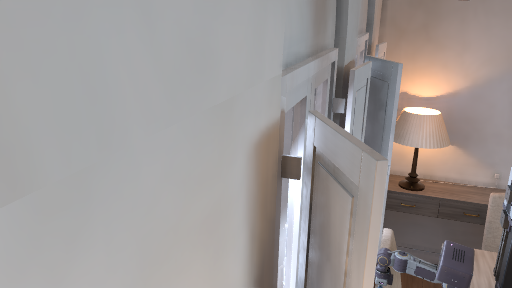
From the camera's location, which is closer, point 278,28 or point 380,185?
point 380,185

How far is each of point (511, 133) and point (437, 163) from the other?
641mm

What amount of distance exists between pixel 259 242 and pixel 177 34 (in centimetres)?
55.1

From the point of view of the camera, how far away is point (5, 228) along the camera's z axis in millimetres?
298

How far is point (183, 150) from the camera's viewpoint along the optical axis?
0.54m

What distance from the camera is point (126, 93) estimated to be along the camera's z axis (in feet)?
1.35

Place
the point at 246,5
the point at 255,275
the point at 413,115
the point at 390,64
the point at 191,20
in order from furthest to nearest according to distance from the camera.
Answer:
the point at 413,115 → the point at 390,64 → the point at 255,275 → the point at 246,5 → the point at 191,20

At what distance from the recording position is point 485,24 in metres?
3.57

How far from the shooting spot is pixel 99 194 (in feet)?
1.28

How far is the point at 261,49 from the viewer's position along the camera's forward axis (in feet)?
2.56

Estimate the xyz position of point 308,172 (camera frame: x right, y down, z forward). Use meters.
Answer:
(0.127, 0.069, 1.061)

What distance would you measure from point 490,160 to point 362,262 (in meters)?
3.59

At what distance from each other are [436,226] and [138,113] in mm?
4224

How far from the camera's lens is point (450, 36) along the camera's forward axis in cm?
367.6

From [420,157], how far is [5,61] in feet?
13.47

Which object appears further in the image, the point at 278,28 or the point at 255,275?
the point at 255,275

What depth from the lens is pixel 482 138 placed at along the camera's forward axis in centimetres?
381.4

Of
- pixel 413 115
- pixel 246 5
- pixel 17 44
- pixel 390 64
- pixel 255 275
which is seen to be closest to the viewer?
pixel 17 44

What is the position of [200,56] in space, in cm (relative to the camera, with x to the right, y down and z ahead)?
(-6.9, -11.0, 55.0)

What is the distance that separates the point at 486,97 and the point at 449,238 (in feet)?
4.47

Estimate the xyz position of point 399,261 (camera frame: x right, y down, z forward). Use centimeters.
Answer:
(58.0, 47.5, 177.6)

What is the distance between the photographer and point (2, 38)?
278 mm

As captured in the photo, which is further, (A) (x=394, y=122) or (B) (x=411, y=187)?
(B) (x=411, y=187)
